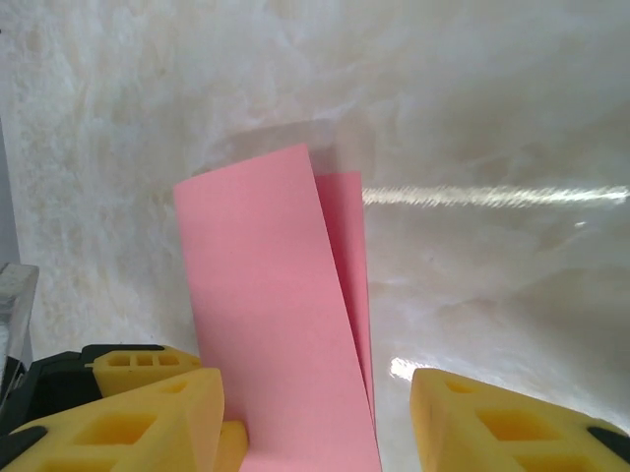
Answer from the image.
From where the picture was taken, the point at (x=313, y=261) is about 150mm away.
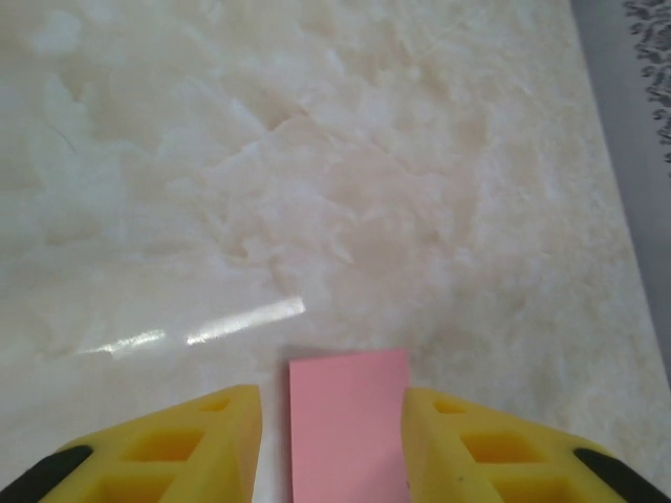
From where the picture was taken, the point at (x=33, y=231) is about 161mm away.
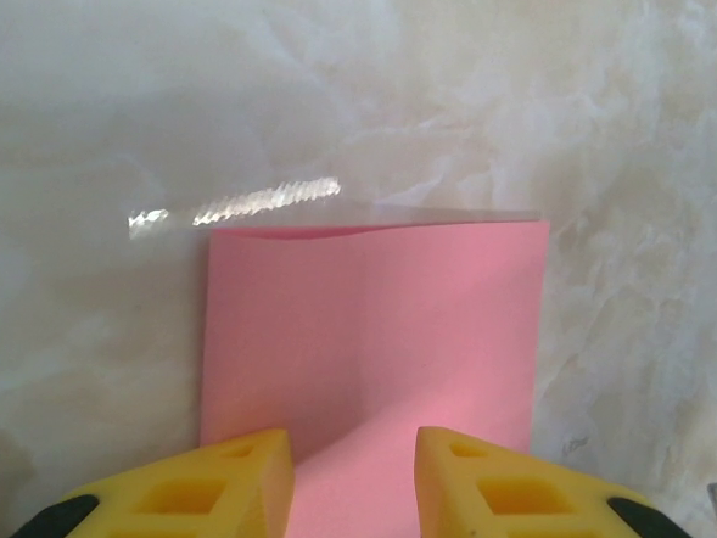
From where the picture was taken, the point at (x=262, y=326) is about 88mm away.
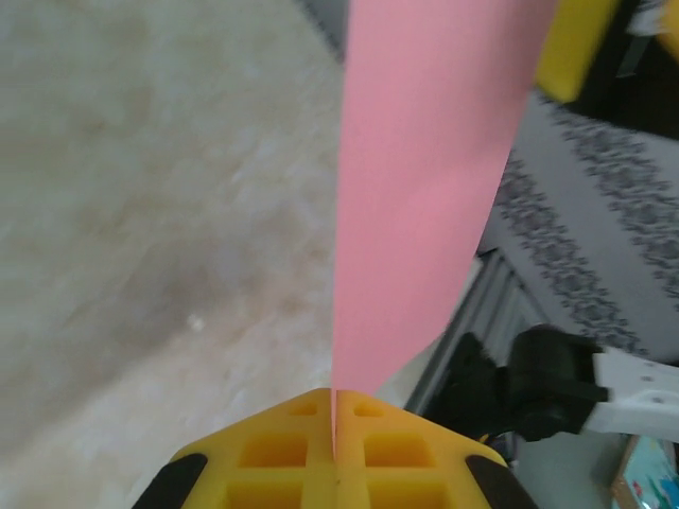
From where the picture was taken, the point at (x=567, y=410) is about 347mm away.
